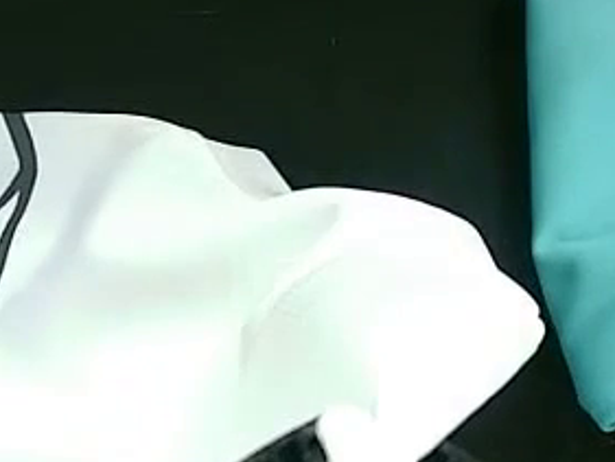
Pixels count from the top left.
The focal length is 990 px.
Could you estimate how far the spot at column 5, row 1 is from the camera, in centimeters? 29.7
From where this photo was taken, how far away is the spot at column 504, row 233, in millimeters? 273
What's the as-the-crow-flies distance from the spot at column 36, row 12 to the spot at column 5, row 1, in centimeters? 0.9
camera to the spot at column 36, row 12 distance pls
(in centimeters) 29.5
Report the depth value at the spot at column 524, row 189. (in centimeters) 27.6
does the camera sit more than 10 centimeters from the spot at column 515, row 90 Yes
